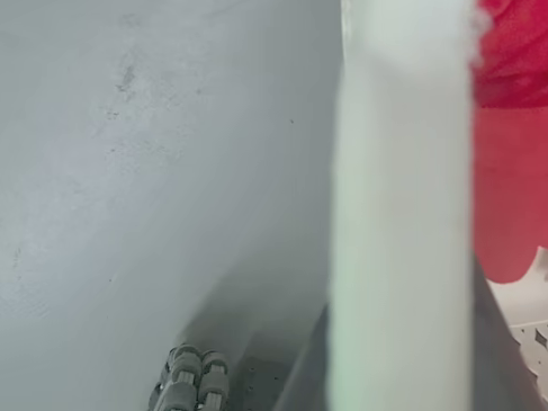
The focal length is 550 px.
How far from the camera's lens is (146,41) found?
0.454 meters

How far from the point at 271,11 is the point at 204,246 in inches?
8.13

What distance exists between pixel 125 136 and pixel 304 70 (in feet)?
0.492

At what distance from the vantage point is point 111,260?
50.7cm

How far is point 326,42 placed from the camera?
449mm

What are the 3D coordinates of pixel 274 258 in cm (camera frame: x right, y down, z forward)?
(0.1, 4.7, 51.4)

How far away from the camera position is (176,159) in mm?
488

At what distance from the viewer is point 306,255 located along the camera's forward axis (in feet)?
1.676

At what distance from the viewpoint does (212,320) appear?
0.537 m

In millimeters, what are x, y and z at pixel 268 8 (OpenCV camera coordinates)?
(-4, -152, 439)

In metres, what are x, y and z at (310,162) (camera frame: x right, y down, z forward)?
(0.030, -0.037, 0.482)

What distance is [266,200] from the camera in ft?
1.629

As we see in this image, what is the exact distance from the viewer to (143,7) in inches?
17.53

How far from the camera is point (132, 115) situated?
0.472 meters
